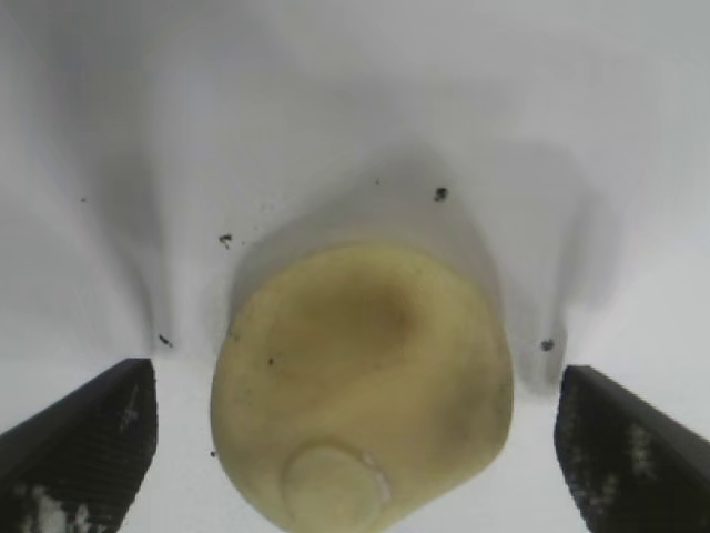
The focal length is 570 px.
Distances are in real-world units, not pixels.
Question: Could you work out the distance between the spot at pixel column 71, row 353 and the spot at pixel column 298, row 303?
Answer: Around 60 millimeters.

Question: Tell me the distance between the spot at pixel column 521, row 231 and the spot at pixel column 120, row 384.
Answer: 85 millimeters

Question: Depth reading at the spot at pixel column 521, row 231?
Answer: 122 millimeters.

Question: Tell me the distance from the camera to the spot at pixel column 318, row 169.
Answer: Its depth is about 119 millimeters.

